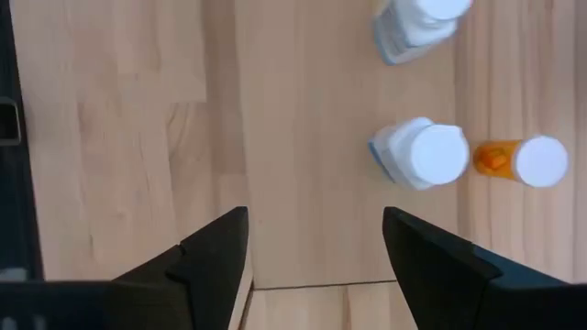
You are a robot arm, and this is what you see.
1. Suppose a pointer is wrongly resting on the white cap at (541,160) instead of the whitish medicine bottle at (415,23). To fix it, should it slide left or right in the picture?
Left.
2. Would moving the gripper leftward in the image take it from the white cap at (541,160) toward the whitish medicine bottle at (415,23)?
Yes.
